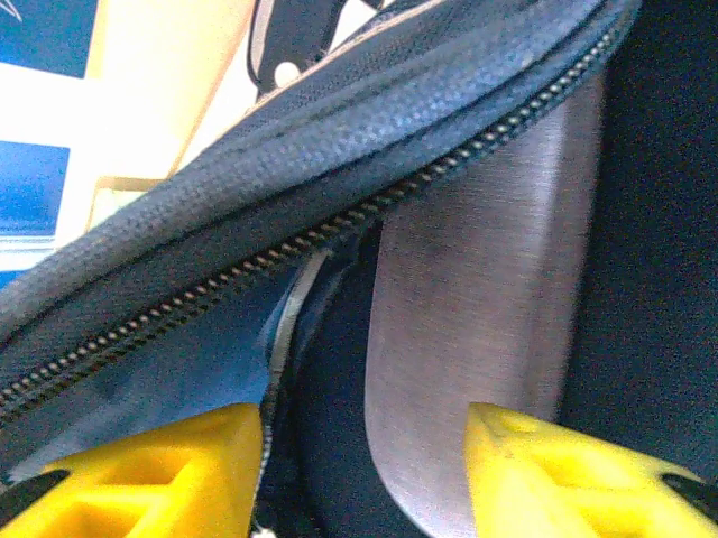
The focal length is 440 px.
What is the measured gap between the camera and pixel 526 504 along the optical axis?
0.061 m

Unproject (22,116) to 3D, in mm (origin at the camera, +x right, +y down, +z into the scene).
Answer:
(-395, -180, 517)

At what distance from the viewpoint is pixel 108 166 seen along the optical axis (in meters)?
0.641

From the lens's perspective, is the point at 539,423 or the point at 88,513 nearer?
the point at 88,513

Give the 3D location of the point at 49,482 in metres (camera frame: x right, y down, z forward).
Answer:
(-0.043, 0.030, 0.061)

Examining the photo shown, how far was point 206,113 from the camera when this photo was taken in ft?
1.871

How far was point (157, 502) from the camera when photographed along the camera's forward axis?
0.057 m

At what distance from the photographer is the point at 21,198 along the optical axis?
0.648 m

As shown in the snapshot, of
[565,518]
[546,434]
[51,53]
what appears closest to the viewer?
[565,518]

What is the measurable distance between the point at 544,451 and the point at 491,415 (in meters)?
0.014

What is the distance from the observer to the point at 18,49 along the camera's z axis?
448 mm

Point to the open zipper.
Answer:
[338,230]

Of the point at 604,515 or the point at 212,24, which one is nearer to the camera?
the point at 604,515

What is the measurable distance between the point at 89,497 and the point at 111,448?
0.041 ft

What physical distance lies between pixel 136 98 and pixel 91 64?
6.4 centimetres

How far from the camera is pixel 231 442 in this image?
0.248 ft

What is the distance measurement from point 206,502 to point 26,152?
0.677 m

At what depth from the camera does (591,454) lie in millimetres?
70
